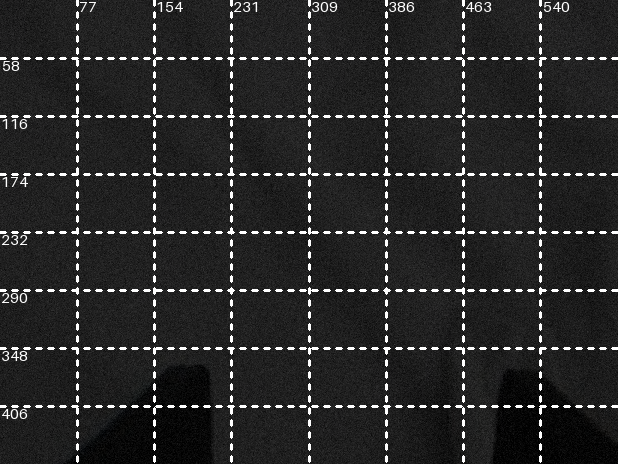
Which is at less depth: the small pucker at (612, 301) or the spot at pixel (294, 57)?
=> small pucker at (612, 301)
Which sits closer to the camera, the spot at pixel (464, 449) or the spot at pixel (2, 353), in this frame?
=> spot at pixel (464, 449)
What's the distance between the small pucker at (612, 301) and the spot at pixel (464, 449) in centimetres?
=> 6.6
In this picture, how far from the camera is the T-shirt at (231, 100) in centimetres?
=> 30.7
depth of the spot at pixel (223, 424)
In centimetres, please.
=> 28.1
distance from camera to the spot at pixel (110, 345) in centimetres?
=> 29.4
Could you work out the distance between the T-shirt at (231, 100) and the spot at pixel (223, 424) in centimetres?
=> 11.7
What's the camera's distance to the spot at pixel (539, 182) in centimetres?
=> 27.7
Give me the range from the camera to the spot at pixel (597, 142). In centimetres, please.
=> 27.6
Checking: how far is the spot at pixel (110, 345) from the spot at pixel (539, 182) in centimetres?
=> 16.0
